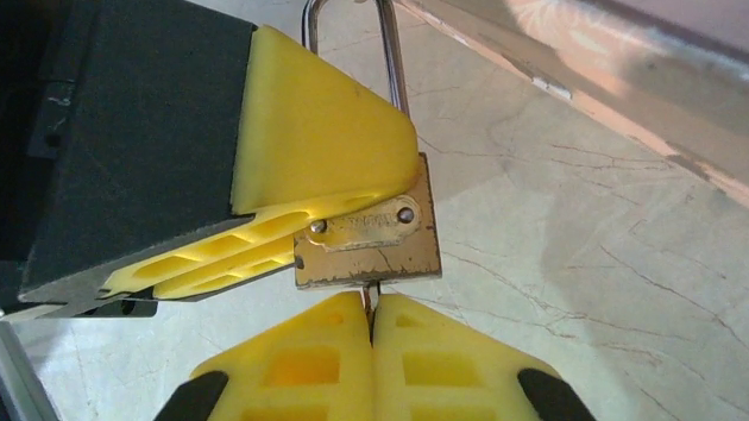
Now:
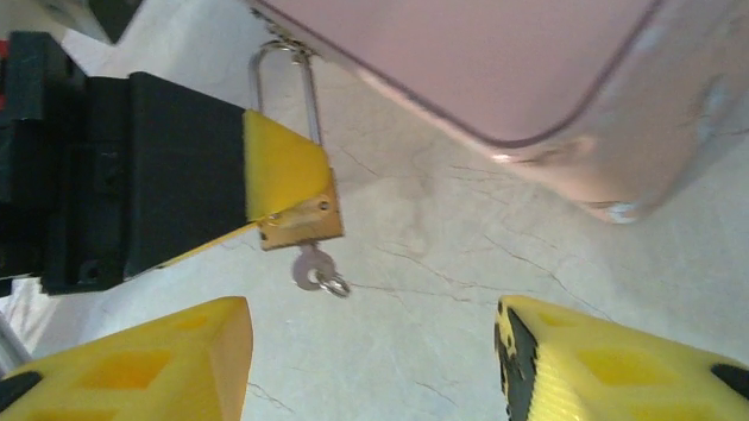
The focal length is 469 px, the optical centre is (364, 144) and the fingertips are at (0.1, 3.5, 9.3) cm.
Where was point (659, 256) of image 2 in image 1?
out of view
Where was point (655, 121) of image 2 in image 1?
out of view
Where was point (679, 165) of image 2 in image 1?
out of view
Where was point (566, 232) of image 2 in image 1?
[745, 256]
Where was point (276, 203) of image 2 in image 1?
[297, 187]
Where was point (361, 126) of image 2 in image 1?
[417, 83]
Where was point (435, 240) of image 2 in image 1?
[523, 246]
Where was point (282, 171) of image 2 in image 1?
[317, 135]
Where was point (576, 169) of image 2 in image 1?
out of view
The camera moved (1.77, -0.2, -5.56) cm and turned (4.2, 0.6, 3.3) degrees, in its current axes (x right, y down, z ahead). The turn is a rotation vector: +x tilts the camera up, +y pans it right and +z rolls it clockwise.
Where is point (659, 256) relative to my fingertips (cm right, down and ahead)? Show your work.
Same point in image 1: out of view, so can't triangulate
Depth ~ 14.1 cm
Right of the camera = (x - centre x) * depth / focal length = (659 - 364) * 14.1 / 469 = 8.9 cm
Down from the camera = (y - centre y) * depth / focal length = (256 - 144) * 14.1 / 469 = 3.4 cm
Offset = (right, down, depth) - fingertips = (8.9, 3.4, 14.1) - (0.1, 3.5, 9.3) = (8.8, -0.1, 4.8) cm
Between the fingers? no
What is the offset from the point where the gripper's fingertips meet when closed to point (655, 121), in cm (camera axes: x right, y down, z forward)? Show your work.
Same point in image 1: out of view, so can't triangulate
Depth ~ 10.6 cm
Right of the camera = (x - centre x) * depth / focal length = (655 - 364) * 10.6 / 469 = 6.6 cm
Down from the camera = (y - centre y) * depth / focal length = (121 - 144) * 10.6 / 469 = -0.5 cm
Offset = (right, down, depth) - fingertips = (6.6, -0.5, 10.6) - (0.1, 3.5, 9.3) = (6.5, -4.0, 1.3) cm
Between the fingers? no
